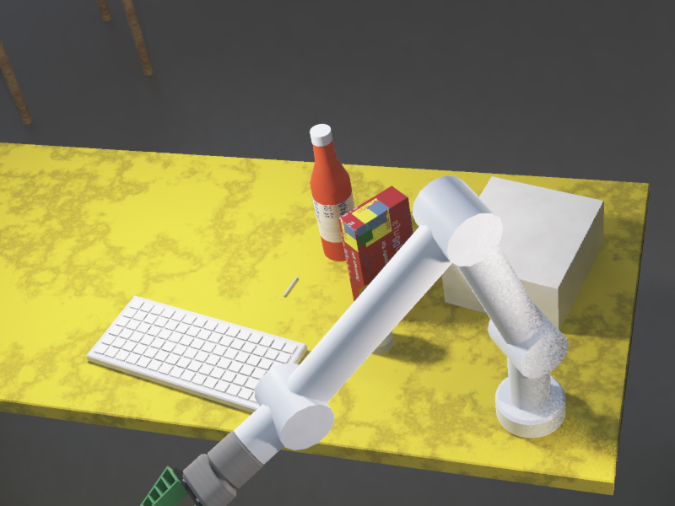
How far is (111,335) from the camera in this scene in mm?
1732

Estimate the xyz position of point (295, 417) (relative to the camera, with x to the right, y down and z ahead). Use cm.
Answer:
(-4.7, 18.4, 131.0)

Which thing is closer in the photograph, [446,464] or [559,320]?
[446,464]

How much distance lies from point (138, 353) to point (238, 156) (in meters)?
1.476

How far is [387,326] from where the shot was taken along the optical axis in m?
1.286

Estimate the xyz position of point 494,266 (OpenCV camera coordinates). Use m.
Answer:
(0.173, 0.015, 1.290)

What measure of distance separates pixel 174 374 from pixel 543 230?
22.08 inches

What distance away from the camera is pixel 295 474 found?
2.334 meters

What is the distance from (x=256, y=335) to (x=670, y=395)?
40.87 inches

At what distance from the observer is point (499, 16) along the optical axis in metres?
3.425

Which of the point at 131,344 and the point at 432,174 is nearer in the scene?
the point at 131,344

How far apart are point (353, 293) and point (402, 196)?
0.563ft

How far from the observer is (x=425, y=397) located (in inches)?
62.25

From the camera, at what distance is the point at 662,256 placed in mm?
2627

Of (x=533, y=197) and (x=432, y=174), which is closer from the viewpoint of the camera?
(x=533, y=197)

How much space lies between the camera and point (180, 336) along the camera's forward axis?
5.600 feet

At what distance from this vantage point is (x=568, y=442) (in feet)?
4.906
